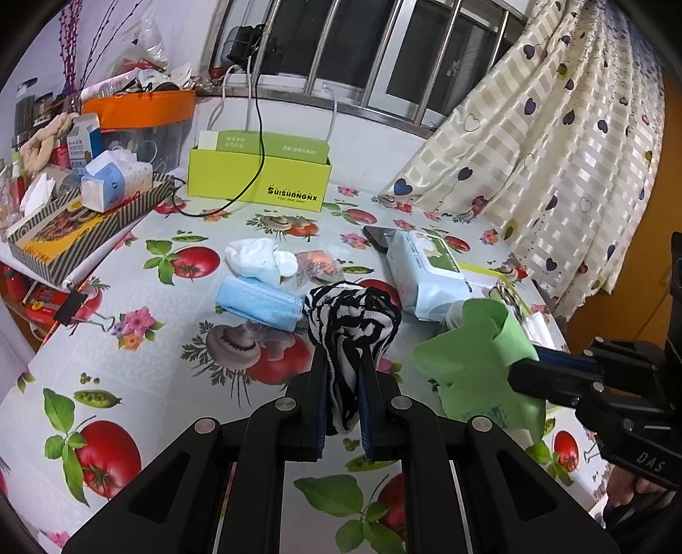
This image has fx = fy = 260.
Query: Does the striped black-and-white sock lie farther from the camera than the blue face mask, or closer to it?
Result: closer
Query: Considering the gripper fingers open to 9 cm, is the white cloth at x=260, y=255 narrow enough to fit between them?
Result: yep
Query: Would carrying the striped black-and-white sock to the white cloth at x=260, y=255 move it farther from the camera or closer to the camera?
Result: farther
